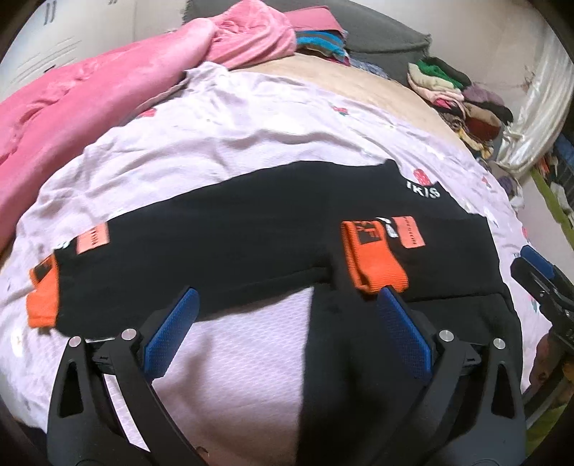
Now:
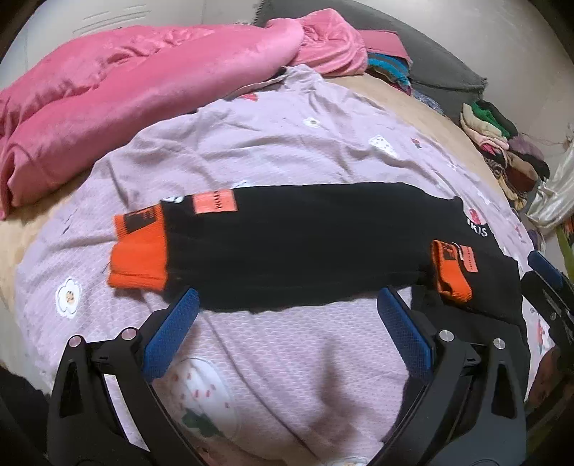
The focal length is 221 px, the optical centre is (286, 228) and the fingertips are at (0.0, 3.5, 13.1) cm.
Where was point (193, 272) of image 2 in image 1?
[82, 307]
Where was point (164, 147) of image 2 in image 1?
[57, 197]
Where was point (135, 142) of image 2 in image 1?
[39, 198]
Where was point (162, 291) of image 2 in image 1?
[58, 326]
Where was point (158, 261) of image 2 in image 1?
[53, 303]
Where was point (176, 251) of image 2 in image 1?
[64, 291]
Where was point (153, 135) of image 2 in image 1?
[50, 187]
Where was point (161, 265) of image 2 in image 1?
[55, 306]
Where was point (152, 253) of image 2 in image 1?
[50, 297]
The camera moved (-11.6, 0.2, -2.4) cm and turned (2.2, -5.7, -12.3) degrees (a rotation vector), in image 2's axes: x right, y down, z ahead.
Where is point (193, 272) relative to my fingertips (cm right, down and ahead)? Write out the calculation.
Same point in image 1: (82, 307)
Lens distortion: too large to triangulate
Depth ~ 15.5 cm
Right of the camera ~ -7.1 cm
Down from the camera ~ 3.4 cm
From the fingertips = (right, down, depth) - fingertips = (-7.1, 3.4, 15.5) - (0.0, 3.5, 13.1) = (-7.1, -0.1, 2.4) cm
Between the fingers? no
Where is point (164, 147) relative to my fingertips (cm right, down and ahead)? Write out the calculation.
Same point in image 1: (57, 197)
Lens distortion: too large to triangulate
Depth ~ 21.6 cm
Right of the camera ~ -14.2 cm
Down from the camera ~ -9.4 cm
From the fingertips = (right, down, depth) - fingertips = (-14.2, -9.4, 21.6) - (0.0, 3.5, 13.1) = (-14.2, -12.9, 8.5) cm
Between the fingers? no
